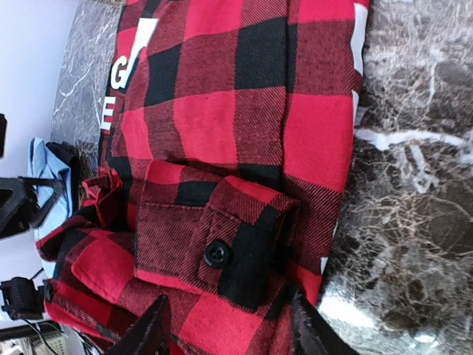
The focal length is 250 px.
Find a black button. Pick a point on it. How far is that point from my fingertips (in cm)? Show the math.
Where the fingertips would meet: at (230, 306), depth ≈ 9.4 cm
Black button: at (217, 251), depth ≈ 10.7 cm
Forward = object depth - fingertip depth = 10.7 - 9.4 = 1.3 cm
Right of the fingertips ≈ -0.6 cm
Down from the fingertips ≈ -2.0 cm
Distance = √(forward² + right² + down²) = √(1.3² + (-0.6)² + (-2.0)²) = 2.5 cm
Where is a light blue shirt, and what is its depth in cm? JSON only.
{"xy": [45, 166], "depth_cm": 33.3}
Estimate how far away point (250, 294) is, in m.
0.101
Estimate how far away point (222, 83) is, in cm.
12.7
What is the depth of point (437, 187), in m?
0.080
